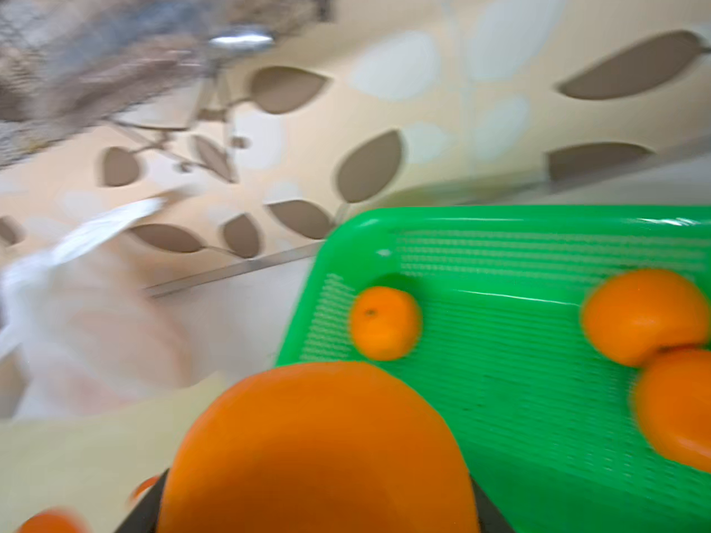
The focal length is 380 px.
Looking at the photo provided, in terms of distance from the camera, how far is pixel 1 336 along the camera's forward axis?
39.0cm

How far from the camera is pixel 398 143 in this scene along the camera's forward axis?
1.425 feet

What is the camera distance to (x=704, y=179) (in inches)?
16.34

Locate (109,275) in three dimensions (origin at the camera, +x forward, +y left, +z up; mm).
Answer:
(492, 352, -11)

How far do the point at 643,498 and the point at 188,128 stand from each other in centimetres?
50.4

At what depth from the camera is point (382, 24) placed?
0.34 meters

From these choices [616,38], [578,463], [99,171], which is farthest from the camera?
[99,171]

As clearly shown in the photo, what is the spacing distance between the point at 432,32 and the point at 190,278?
491 mm

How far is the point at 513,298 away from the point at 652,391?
0.14m

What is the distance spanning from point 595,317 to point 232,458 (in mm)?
322

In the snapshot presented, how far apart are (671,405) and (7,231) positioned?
0.80 metres

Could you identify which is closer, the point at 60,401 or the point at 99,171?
the point at 60,401

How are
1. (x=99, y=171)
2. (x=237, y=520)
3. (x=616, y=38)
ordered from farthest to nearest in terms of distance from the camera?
(x=99, y=171) → (x=616, y=38) → (x=237, y=520)

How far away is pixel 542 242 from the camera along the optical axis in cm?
34.1

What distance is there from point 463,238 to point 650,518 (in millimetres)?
232

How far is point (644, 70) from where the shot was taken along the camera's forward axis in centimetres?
38.7

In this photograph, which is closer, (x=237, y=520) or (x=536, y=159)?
(x=237, y=520)

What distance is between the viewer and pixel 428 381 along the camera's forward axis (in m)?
0.39

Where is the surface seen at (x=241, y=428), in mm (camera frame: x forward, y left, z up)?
(72, 23, -30)

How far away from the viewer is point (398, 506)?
0.222 ft

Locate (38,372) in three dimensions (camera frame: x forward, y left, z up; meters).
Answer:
(0.381, 0.363, -0.114)

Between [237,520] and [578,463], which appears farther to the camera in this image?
[578,463]

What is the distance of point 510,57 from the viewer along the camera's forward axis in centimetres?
36.9
